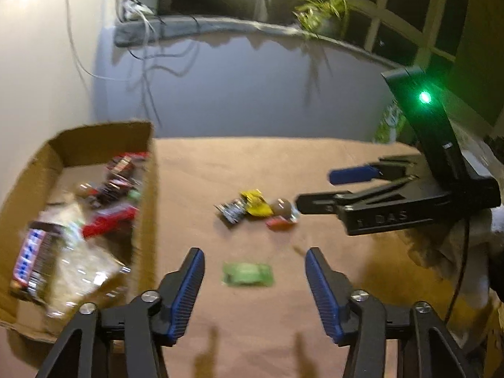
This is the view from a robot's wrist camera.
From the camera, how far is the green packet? 7.8in
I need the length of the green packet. 1.8in
